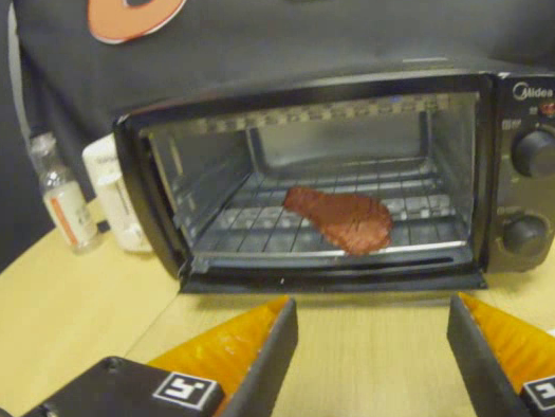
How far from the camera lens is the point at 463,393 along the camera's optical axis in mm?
165

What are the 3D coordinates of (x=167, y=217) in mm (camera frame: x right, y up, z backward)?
(-99, -11, -292)

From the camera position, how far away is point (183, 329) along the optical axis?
0.945 feet

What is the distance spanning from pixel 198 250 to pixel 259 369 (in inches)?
8.80

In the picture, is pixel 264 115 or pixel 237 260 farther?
pixel 237 260

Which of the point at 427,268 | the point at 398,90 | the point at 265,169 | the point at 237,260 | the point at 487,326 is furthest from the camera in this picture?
the point at 265,169

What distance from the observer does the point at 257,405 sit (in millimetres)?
95

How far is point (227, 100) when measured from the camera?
0.216 m

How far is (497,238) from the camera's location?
209 mm

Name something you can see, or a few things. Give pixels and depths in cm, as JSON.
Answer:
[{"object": "black toaster oven", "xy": [349, 180], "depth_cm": 41.7}]

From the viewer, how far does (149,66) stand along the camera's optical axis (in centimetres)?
63.6

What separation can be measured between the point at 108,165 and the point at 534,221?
0.427m

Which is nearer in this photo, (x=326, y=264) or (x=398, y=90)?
(x=398, y=90)

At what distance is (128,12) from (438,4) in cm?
65.6

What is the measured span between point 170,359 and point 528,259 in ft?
0.819

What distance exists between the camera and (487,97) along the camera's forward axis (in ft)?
0.555

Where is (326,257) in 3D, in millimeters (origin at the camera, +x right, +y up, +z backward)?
(40, -48, -286)

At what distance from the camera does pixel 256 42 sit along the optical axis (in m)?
0.567
